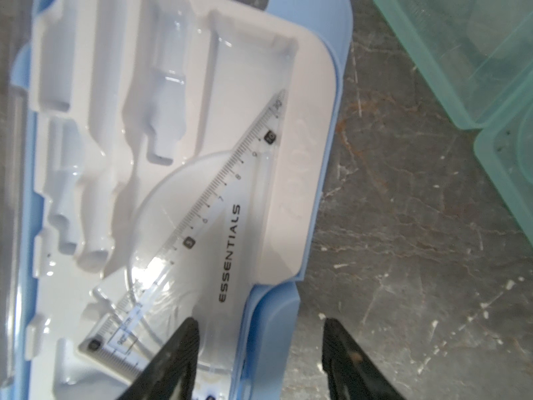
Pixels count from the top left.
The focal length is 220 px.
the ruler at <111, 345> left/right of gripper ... left
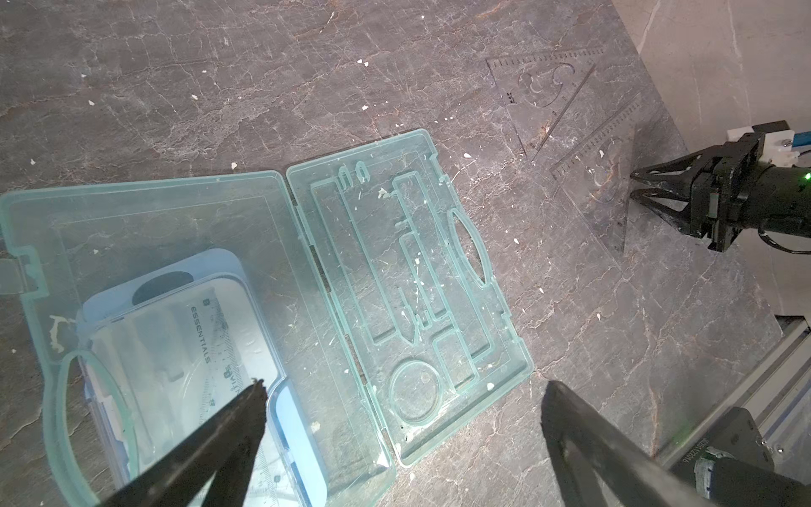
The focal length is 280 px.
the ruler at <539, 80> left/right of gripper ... right
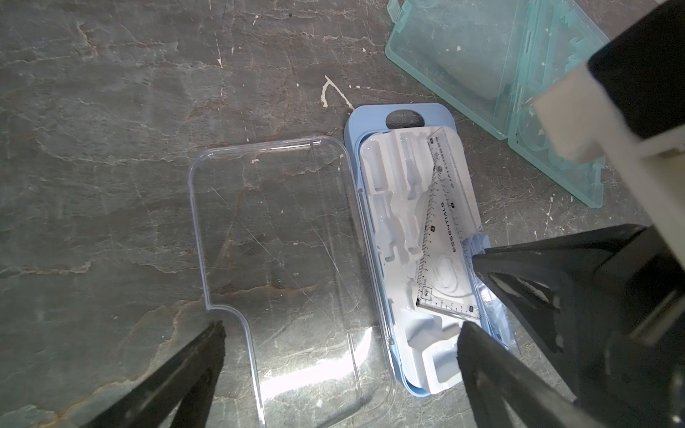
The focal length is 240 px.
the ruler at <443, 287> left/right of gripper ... right
